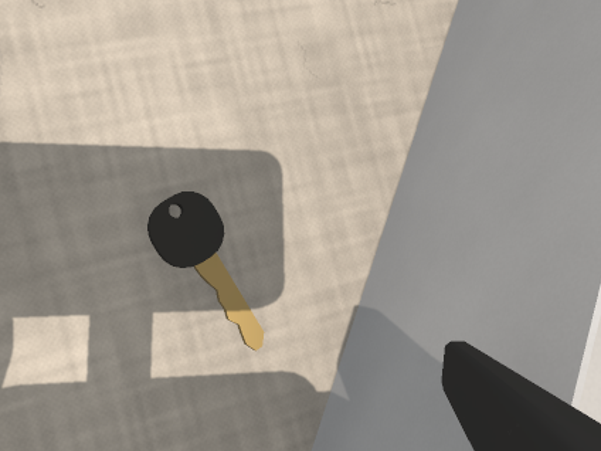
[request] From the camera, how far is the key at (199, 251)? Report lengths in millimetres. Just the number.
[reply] 183
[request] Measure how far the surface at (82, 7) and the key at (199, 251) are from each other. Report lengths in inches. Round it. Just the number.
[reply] 3
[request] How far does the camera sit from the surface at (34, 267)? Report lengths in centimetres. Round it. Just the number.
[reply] 17
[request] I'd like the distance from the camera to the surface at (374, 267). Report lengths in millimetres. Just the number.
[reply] 204
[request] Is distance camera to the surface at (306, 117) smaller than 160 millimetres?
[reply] No
